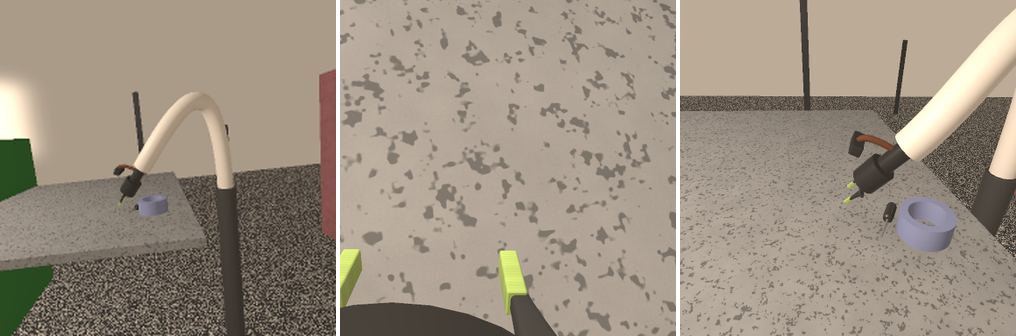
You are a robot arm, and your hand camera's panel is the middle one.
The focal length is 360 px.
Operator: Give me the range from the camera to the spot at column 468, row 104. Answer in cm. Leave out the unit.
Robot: 15.9
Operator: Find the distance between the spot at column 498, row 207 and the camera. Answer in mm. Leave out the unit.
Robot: 147
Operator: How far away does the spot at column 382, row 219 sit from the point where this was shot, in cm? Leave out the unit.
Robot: 13.1
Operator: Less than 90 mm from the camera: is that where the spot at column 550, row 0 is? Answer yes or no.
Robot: no
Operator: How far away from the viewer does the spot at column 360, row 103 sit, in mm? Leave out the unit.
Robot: 144
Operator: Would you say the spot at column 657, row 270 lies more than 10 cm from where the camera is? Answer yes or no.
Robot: yes
